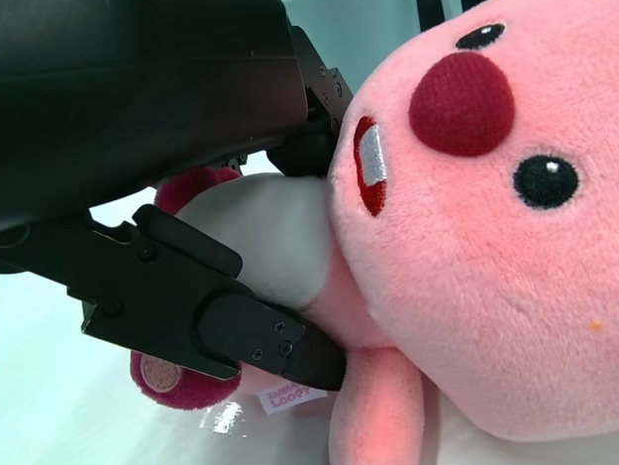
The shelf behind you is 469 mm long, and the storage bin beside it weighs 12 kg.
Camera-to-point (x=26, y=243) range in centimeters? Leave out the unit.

6.5

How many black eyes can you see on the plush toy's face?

Two eyes

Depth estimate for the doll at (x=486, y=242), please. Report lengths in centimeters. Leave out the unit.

6.8

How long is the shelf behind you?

The shelf behind me is 469 mm long.

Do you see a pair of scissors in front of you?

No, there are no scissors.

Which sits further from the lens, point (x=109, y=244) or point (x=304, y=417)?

point (x=304, y=417)

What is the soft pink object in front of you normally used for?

It is a plush toy, used for cuddling, playing or decoration.

